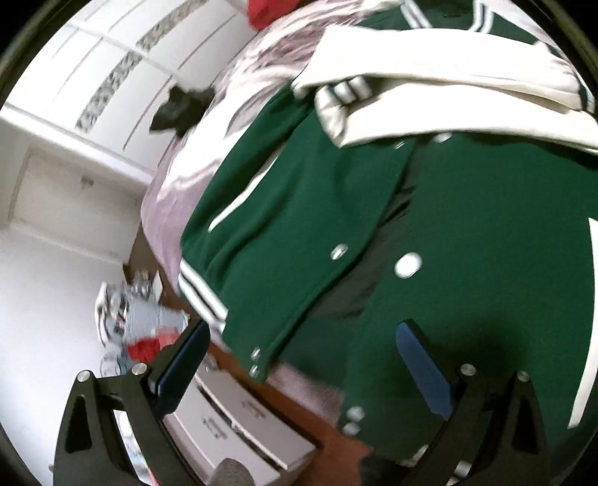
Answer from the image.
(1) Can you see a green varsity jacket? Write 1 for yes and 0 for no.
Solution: 1
